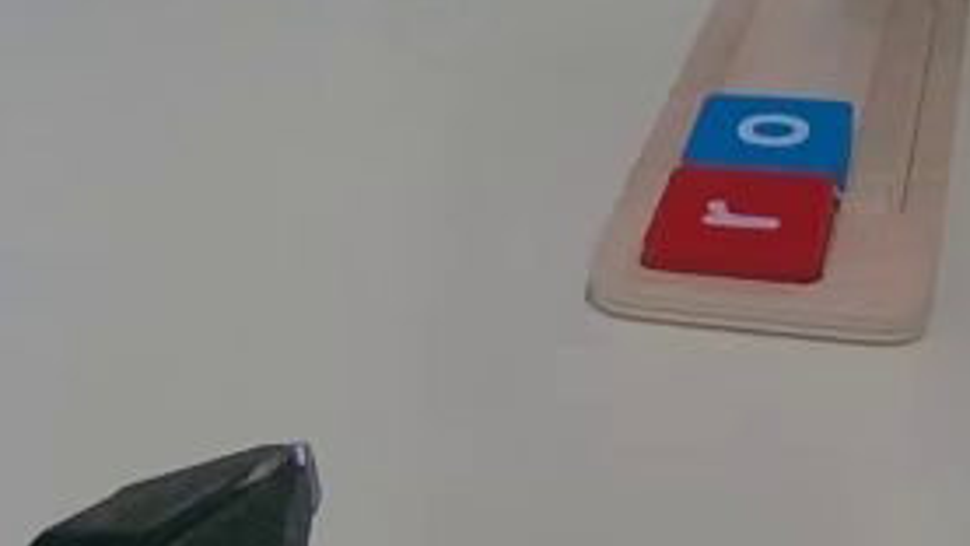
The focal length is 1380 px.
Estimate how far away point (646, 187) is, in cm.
28.2
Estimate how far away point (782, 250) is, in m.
0.25
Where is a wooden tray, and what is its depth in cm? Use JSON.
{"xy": [852, 22], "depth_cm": 34.5}
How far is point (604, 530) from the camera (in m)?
0.21
